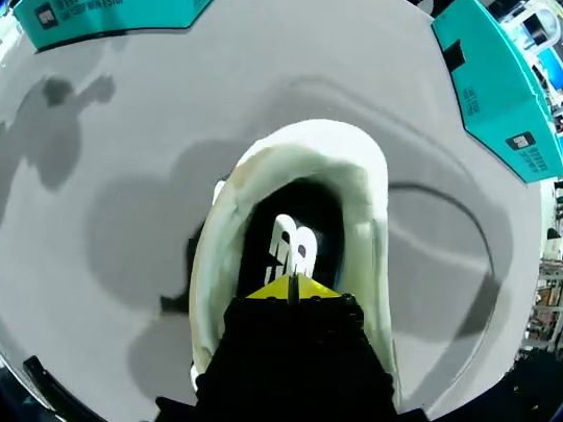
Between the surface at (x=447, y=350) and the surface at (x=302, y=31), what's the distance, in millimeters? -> 457mm
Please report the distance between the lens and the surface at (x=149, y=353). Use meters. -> 0.136m
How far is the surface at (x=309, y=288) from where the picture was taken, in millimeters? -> 98mm
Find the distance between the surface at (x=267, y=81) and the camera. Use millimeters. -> 179mm
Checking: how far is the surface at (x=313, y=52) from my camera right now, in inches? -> 7.6in
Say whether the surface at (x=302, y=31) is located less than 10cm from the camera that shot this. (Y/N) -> N
